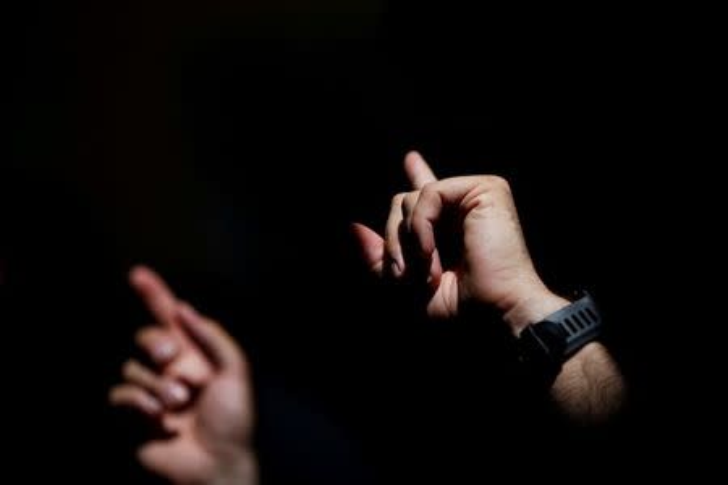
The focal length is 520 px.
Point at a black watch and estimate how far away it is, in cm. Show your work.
Pixel: (558, 338)
Edge pixels: (526, 366), (596, 304)
Size in the image = √((596 − 526)² + (366 − 304)²) = 94 px
Physical size ≈ 6.8 cm
Depth = focal length × physical size / size in the image = 520 × 6.8 / 94 = 37.6 cm
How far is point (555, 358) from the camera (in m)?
0.374
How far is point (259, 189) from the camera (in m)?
0.504
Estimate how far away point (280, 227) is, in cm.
52.0
